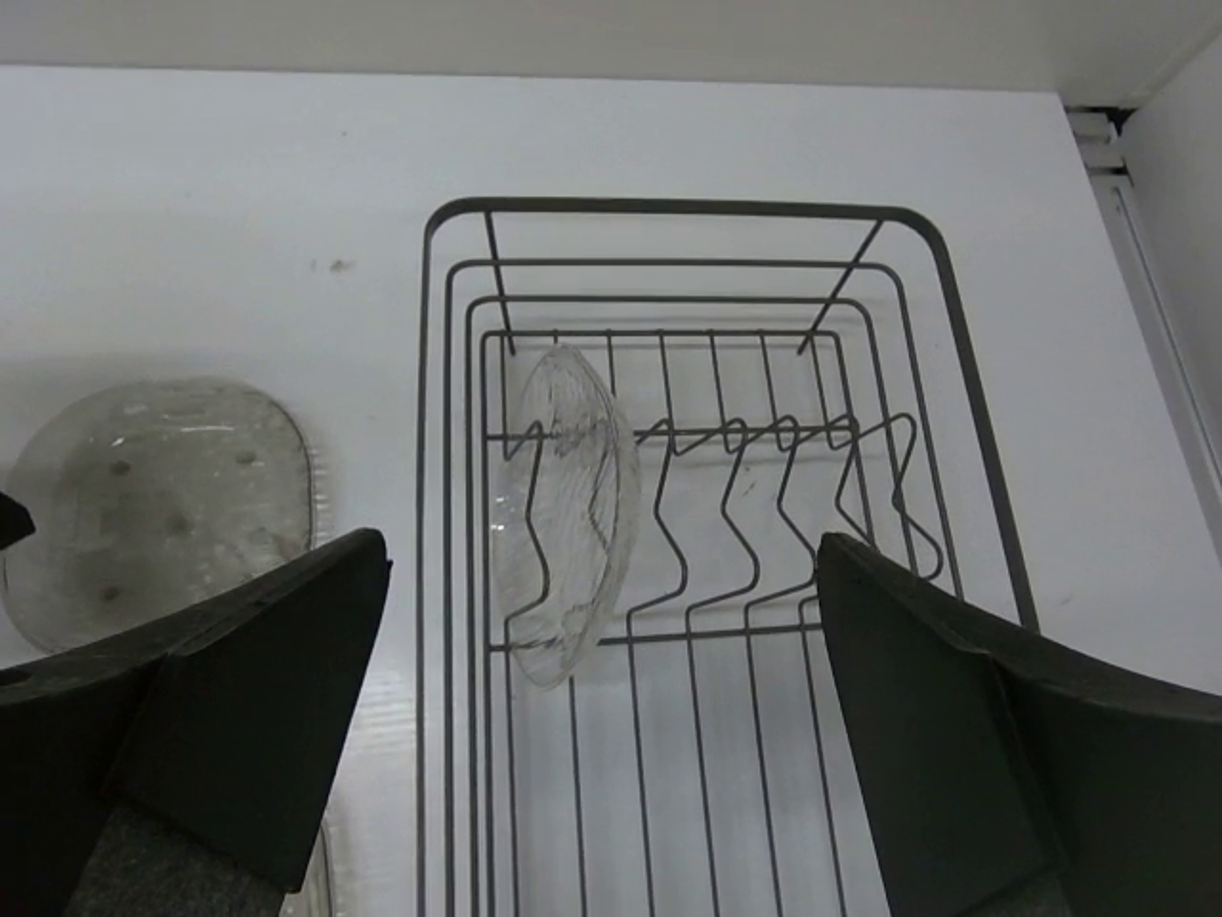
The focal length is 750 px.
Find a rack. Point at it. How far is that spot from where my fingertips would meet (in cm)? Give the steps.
Where the fingertips would meet: at (598, 549), depth ~ 14.9 cm
Rack: at (669, 784), depth ~ 37.0 cm
Forward = object depth - fingertip depth = 37.0 - 14.9 = 22.1 cm
Right of the fingertips ~ 2.6 cm
Down from the fingertips ~ 14.5 cm
Distance = sqrt(forward**2 + right**2 + down**2) = sqrt(22.1**2 + 2.6**2 + 14.5**2) = 26.6 cm
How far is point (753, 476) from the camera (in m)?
0.43
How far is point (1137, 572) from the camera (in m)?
0.45
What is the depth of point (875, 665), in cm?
11.4
